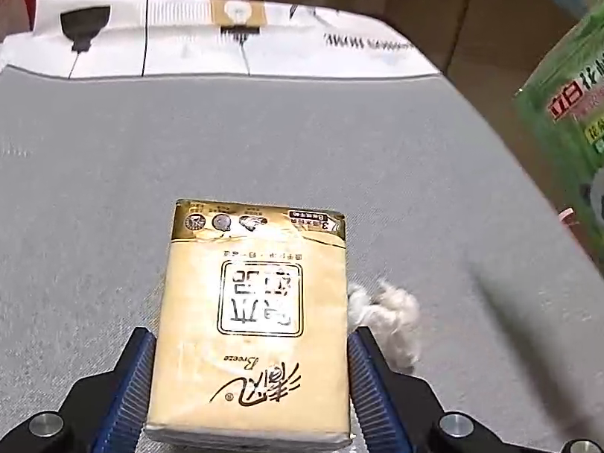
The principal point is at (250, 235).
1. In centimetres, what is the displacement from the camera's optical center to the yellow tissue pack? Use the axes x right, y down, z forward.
[-0.1, 3.6, 11.4]
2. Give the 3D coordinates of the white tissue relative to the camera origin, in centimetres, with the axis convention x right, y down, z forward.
[6.0, 4.1, 19.8]
